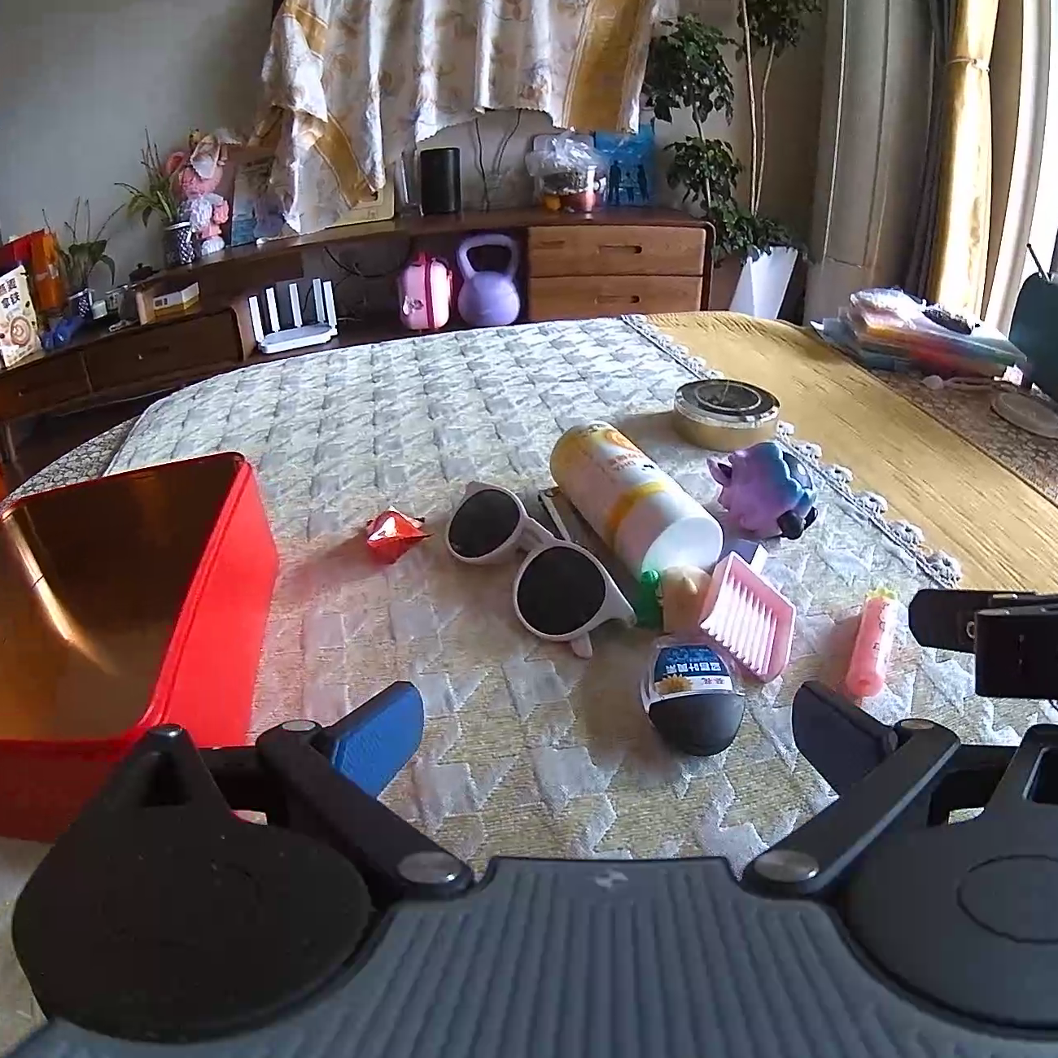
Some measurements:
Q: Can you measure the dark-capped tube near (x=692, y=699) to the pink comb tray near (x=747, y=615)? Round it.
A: I get 6 centimeters.
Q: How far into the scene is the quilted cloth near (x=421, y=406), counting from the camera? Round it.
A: It's about 45 centimeters away.
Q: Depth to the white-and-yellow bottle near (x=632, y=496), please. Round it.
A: 28 centimeters, roughly.
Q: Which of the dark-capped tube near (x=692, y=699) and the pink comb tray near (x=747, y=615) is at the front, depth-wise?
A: The dark-capped tube is closer to the camera.
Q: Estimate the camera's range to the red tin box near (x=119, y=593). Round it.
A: I'd estimate 26 centimeters.
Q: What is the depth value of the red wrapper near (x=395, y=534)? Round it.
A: The camera is 28 centimeters from the red wrapper near (x=395, y=534).
